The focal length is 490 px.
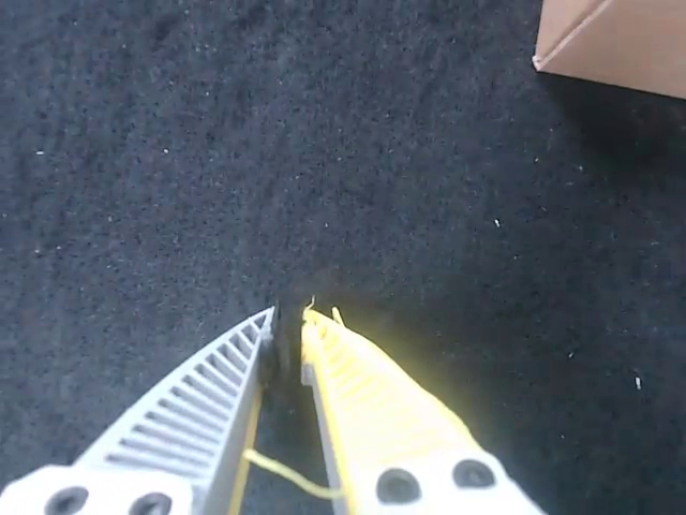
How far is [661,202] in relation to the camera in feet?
0.516

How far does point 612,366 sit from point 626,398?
11 millimetres

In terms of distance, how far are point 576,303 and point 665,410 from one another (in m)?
0.043

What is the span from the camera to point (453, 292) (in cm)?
15.5

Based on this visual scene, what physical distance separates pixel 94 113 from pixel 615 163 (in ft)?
0.560

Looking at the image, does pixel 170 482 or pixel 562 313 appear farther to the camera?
pixel 562 313

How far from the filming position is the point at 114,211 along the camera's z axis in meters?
0.157

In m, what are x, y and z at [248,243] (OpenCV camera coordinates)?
(-0.027, -0.002, 0.156)

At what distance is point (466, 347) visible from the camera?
0.153 meters

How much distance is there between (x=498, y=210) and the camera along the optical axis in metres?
0.157

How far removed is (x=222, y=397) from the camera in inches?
3.89

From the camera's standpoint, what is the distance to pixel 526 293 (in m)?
0.155

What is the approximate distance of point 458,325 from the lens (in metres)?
0.154

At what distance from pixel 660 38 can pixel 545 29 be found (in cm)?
3.5

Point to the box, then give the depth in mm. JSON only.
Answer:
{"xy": [622, 44], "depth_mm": 141}

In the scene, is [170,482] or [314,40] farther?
[314,40]

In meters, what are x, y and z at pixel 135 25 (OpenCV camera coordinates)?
(-0.065, -0.075, 0.164)
